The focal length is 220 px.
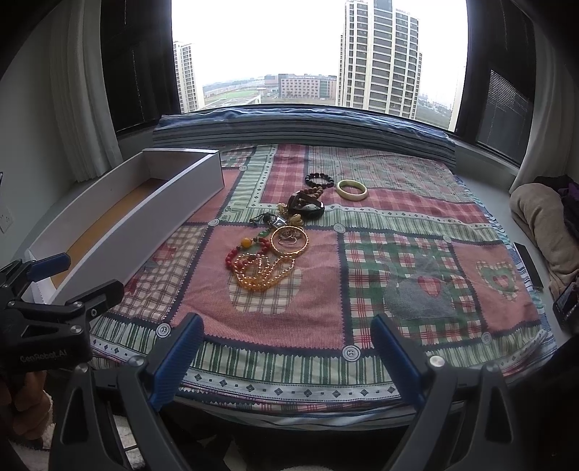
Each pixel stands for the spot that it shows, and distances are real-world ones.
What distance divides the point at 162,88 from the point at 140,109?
18.3cm

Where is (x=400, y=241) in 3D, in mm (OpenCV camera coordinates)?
(217, -17, 383)

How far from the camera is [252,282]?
0.33 metres

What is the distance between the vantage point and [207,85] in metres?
0.70

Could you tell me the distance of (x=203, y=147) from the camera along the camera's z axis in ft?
2.38

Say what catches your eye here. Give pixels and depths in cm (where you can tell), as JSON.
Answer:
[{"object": "red bead bracelet", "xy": [244, 245]}, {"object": "pale bangle", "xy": [351, 190]}, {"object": "gold bangle", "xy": [290, 241]}, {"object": "white box", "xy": [145, 224], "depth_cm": 33.4}, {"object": "gold bead strand", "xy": [262, 271]}]

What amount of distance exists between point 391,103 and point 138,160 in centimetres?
93.5

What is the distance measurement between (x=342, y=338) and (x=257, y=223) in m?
0.26

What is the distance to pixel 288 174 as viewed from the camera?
566 mm

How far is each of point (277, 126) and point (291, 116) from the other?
60mm

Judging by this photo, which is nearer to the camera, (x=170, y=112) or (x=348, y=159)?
(x=348, y=159)

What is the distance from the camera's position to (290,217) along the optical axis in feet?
1.42

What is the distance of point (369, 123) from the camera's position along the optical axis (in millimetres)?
634

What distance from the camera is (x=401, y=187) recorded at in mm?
523

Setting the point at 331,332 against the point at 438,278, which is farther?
the point at 438,278

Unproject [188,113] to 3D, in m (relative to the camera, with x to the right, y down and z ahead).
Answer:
(-0.424, -0.594, 0.762)

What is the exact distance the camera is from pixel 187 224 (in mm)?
430

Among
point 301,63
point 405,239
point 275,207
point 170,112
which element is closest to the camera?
point 405,239
